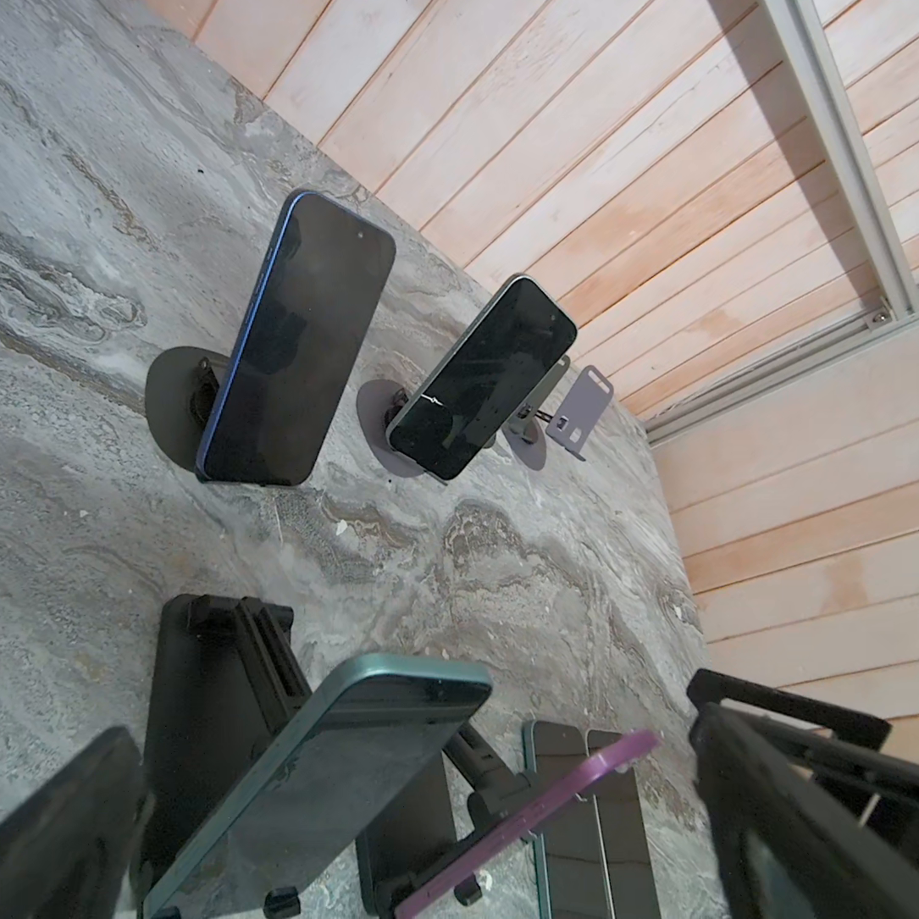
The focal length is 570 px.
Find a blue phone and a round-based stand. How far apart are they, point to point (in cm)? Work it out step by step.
Blue phone: at (329, 257), depth ≈ 28.0 cm
Round-based stand: at (172, 377), depth ≈ 33.2 cm
Difference across the image ≈ 11.2 cm
Depth difference = 33.2 − 28.0 = 5.2 cm
Total distance = √(difference across the image² + depth difference²) = √(11.2² + 5.2²) = 12.3 cm
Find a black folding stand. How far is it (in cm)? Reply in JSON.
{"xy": [228, 677], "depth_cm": 28.2}
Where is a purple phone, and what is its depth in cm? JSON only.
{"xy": [634, 744], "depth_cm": 24.9}
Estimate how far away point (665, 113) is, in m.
0.569
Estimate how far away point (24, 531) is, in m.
0.249
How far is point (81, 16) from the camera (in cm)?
39.8
